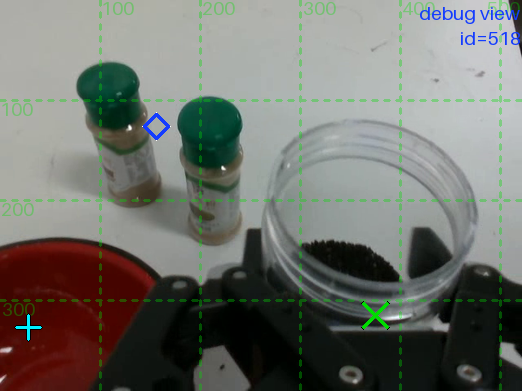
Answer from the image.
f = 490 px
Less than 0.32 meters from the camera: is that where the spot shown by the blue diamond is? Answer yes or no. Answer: no
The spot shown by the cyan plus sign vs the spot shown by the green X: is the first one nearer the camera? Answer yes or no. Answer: no
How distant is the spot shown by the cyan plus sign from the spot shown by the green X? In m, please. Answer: Roughly 0.221 meters in a straight line.
